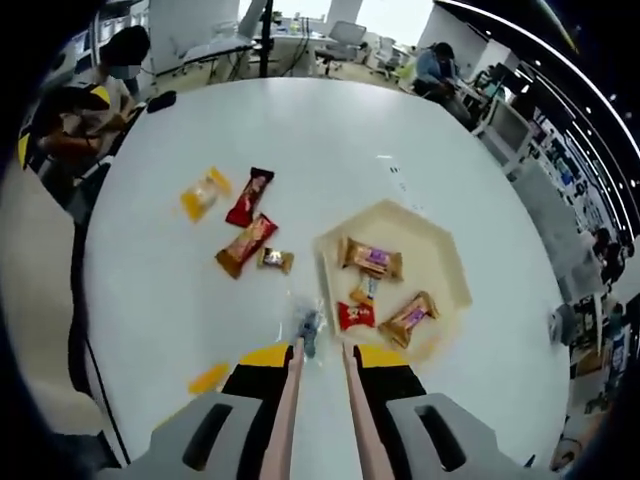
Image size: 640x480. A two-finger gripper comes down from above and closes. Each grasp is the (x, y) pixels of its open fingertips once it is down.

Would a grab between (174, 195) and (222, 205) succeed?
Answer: Yes

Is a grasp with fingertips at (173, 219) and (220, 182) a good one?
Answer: No

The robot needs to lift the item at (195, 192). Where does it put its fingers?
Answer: [[194, 181], [227, 204]]

